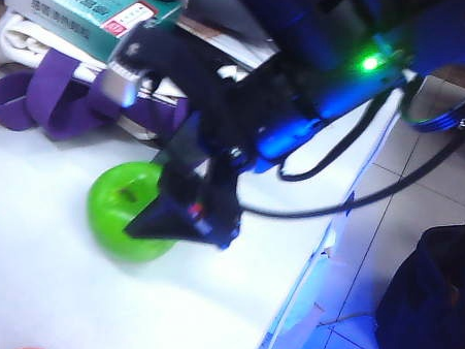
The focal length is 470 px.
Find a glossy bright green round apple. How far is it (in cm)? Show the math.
Pixel: (126, 188)
Edge pixels: (119, 165), (137, 260)
Size in pixels = sqrt((137 - 119)**2 + (260 - 165)**2) = 97 px
True size ~ 7.7 cm
Depth = focal length * true size / size in pixels = 470 * 7.7 / 97 = 37.3 cm
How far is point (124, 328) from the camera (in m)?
0.356
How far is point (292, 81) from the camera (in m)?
0.273
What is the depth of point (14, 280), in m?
0.376
